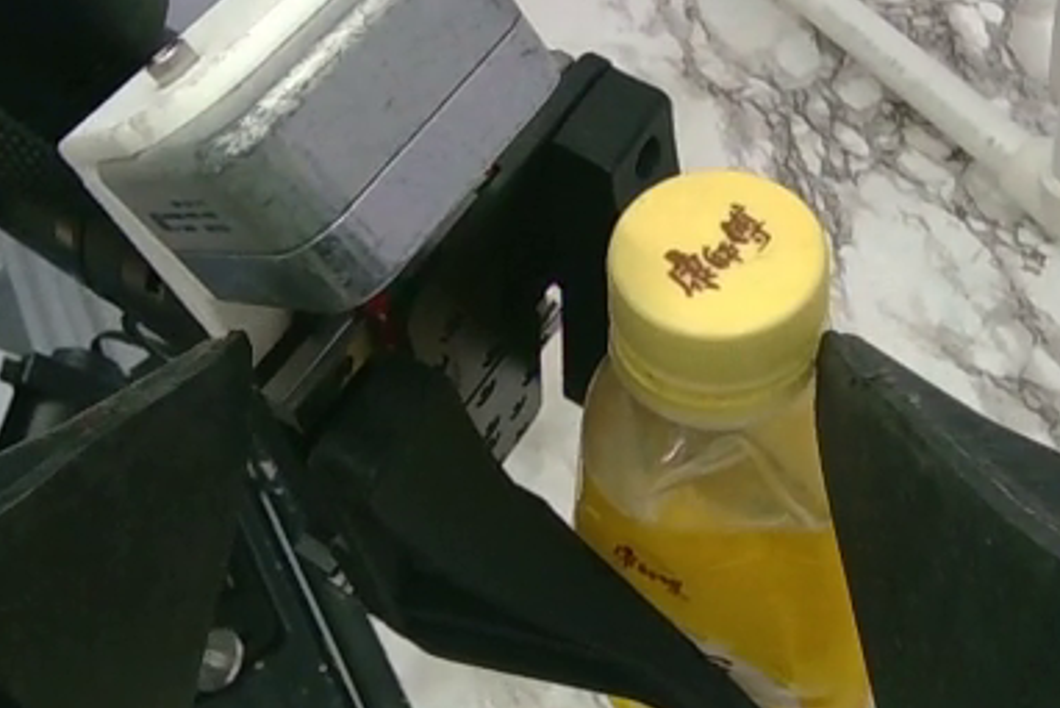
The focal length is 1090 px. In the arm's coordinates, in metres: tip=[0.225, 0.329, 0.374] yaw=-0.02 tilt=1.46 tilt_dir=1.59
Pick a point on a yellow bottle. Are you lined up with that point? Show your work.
Yellow bottle: at (736, 659)
Going straight down, the gripper lands at: (529, 361)
Error right in the image ≈ 0.011 m
Error up in the image ≈ -0.024 m
Image right, in the arm's axes = (cos(yaw), sin(yaw)) = (cos(-0.02), sin(-0.02)) = (1.000, -0.020)
Image up, in the arm's axes = (-sin(yaw), cos(yaw)) = (0.020, 1.000)
Move = error right * image right + error up * image up = 0.011 * (1.000, -0.020) + (-0.024) * (0.020, 1.000) = (0.011, -0.024) m
Target = tip + move = (0.225, 0.329) + (0.011, -0.024) = (0.236, 0.305) m
Length of the move = sqrt(0.011^2 + (-0.024)^2) = 0.026 m
Lined up (within 0.02 m)? 0.026 >= 0.02, so no
